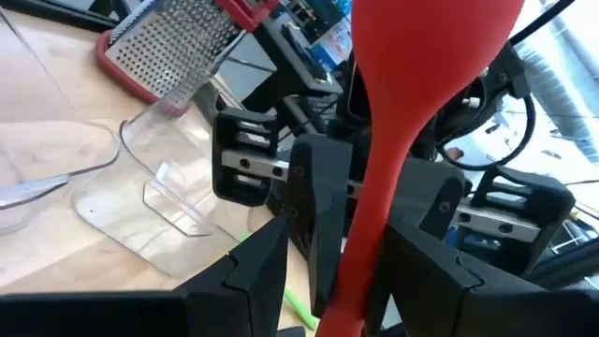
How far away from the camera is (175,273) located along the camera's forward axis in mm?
334

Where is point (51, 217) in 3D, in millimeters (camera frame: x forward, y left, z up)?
(270, 225, -41)

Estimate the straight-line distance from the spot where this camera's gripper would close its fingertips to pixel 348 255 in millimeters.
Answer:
16

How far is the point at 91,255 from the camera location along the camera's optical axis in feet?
0.913

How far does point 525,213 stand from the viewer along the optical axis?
0.155 meters

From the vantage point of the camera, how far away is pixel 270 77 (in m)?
0.916

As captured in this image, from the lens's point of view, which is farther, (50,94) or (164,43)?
(164,43)

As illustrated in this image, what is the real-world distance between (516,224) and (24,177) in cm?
37.7

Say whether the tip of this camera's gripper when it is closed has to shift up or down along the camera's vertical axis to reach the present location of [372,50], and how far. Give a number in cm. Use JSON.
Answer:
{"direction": "up", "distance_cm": 5.2}

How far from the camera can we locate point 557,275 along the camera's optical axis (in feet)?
1.527

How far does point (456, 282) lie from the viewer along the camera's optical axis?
0.060m

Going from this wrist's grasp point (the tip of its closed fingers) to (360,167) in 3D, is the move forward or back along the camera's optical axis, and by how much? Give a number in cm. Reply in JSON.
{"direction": "forward", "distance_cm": 5.6}

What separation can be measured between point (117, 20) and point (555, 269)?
0.807 metres

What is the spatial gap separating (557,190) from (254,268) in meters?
0.151

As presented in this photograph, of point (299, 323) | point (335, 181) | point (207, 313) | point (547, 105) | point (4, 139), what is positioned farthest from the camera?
point (547, 105)

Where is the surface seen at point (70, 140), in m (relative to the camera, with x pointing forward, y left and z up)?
(0.327, 0.252, 0.034)

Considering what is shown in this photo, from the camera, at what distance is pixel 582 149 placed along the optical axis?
348.0 centimetres

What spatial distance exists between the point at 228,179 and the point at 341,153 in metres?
0.080

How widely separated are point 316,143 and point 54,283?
0.253 metres

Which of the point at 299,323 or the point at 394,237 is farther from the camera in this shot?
the point at 299,323

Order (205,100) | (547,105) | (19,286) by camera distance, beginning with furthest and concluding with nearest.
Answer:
(547,105) → (205,100) → (19,286)

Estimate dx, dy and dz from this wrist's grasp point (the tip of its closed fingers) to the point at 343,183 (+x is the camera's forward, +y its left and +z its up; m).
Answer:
(0.026, -0.008, 0.014)

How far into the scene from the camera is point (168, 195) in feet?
0.856

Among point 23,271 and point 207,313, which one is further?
point 23,271

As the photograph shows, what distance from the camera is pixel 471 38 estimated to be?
2.90 inches

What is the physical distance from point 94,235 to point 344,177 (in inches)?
10.78

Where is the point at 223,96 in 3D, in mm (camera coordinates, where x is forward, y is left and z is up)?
(674, 175, 167)
